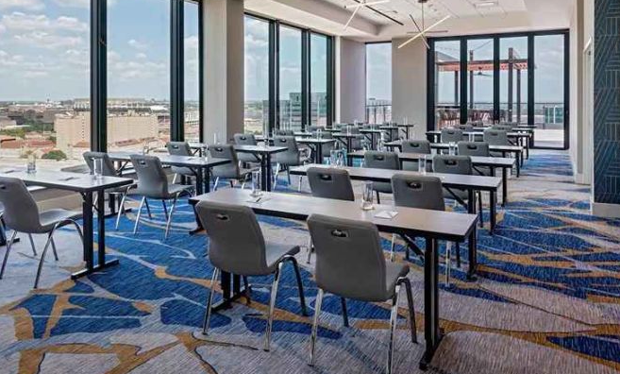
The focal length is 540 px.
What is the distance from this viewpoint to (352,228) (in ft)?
8.45

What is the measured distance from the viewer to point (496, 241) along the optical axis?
215 inches

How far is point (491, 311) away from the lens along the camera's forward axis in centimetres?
368

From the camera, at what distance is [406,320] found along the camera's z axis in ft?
11.6

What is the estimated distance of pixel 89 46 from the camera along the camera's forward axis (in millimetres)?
7829

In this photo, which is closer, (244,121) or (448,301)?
(448,301)

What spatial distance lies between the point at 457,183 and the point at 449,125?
12276 mm

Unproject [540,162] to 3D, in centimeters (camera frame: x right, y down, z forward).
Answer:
(522, -55, 1223)

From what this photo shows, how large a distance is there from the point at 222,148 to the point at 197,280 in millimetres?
3306

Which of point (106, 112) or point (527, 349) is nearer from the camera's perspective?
point (527, 349)

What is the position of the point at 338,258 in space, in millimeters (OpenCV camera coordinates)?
(144, 360, 2753)

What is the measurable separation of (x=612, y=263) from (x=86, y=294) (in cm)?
435

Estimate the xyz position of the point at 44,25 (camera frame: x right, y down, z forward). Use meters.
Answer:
(-3.54, -2.16, 7.24)

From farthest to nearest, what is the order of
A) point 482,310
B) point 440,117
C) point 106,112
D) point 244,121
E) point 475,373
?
point 440,117, point 244,121, point 106,112, point 482,310, point 475,373

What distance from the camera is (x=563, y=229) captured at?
597 cm

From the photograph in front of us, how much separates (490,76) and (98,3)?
11451mm

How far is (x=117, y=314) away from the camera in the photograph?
365 cm

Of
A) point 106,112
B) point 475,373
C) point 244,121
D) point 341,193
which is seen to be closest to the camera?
point 475,373

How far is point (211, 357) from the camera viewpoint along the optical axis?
304 cm

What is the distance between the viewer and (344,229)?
2.60 meters

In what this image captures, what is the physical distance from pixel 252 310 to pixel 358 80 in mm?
13555

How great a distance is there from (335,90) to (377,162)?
9655mm

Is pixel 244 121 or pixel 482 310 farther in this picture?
pixel 244 121
